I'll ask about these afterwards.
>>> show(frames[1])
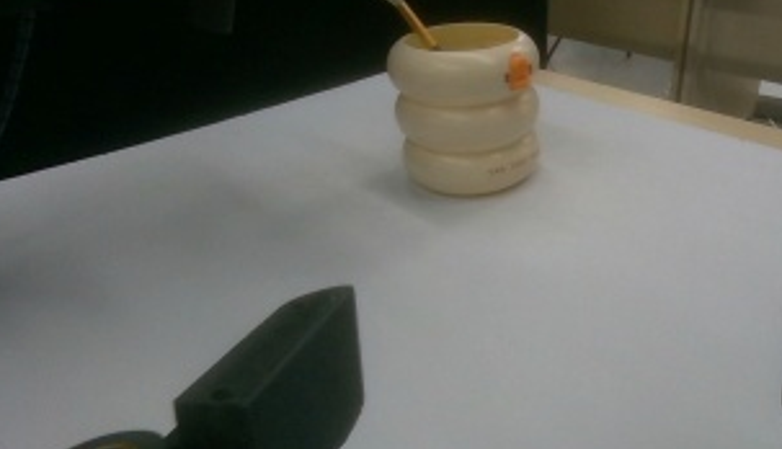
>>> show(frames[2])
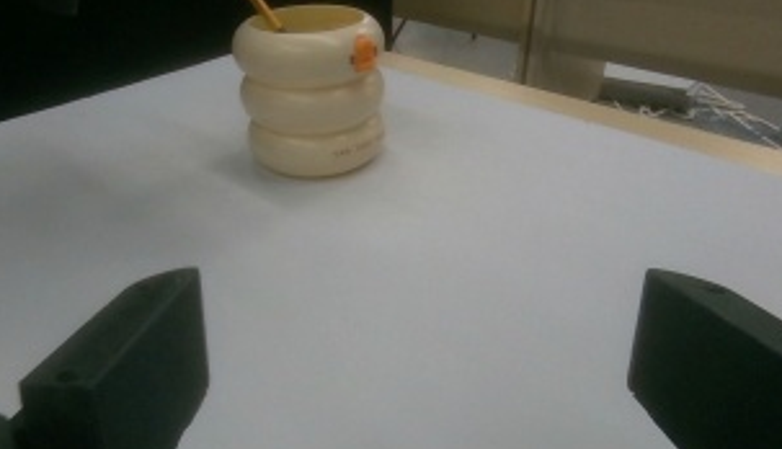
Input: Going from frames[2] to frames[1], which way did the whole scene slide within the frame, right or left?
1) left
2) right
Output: 2
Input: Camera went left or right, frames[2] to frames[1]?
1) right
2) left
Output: 2
